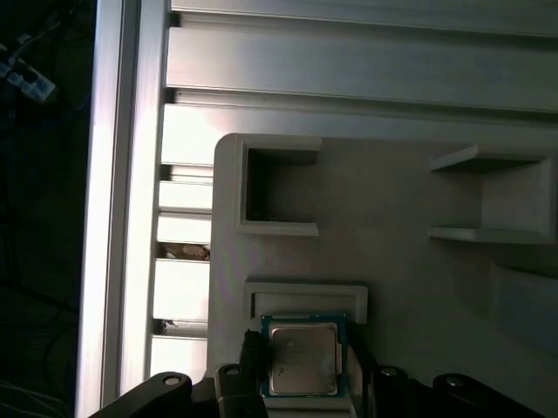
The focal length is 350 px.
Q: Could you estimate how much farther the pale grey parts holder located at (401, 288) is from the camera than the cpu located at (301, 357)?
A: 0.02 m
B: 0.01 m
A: A
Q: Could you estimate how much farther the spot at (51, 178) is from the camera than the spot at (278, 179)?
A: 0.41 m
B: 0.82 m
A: B
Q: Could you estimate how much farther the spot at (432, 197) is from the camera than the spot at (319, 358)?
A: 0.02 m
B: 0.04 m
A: A
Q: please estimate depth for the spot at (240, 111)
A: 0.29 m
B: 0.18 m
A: B
